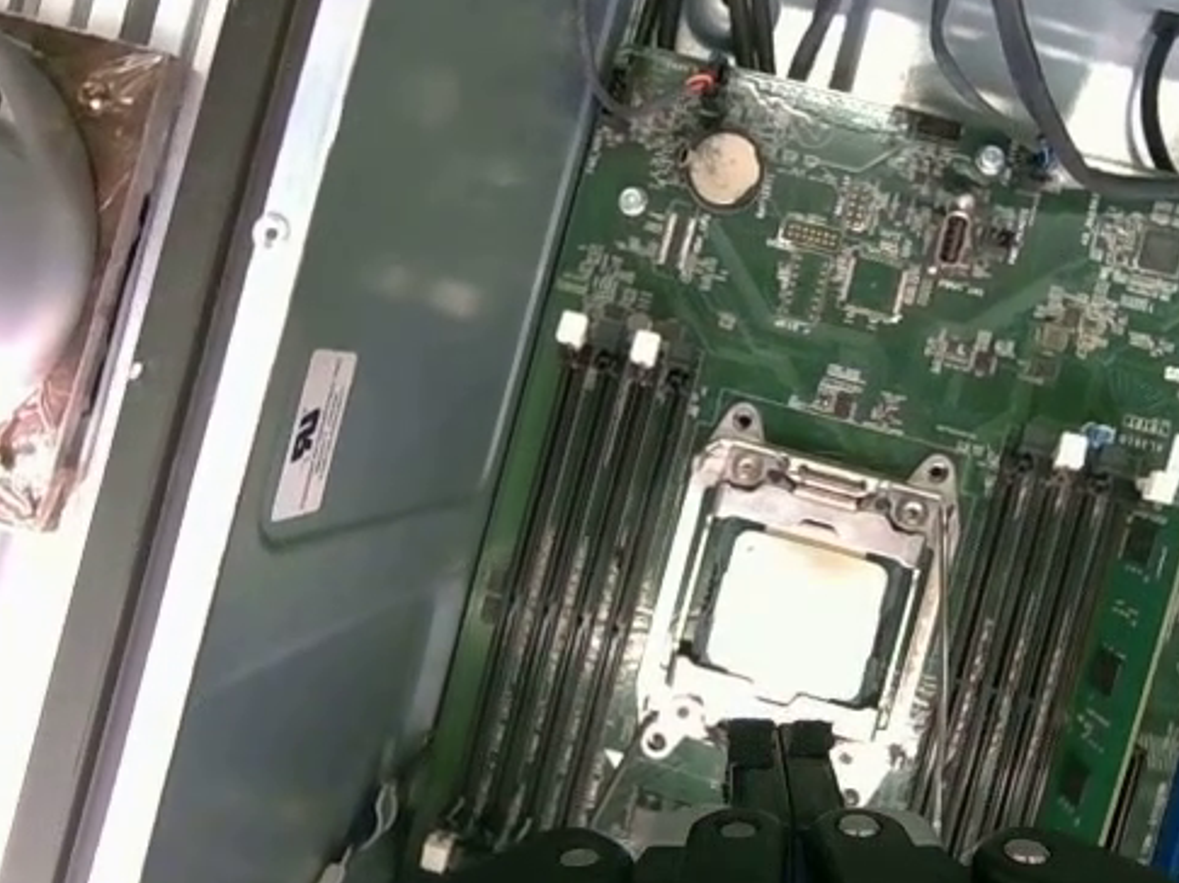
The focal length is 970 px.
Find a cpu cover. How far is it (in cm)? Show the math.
Pixel: (806, 498)
Opposite edges: (662, 577), (939, 627)
Span in pixels = sqrt((939 - 662)^2 + (627 - 577)^2) = 281 px
Real span: about 7.7 cm
Distance from the camera = focal length * real span / span in pixels = 970 * 7.7 / 281 = 26.6 cm
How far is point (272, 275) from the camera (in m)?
0.127
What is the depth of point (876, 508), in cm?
26.3
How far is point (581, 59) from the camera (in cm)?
25.6
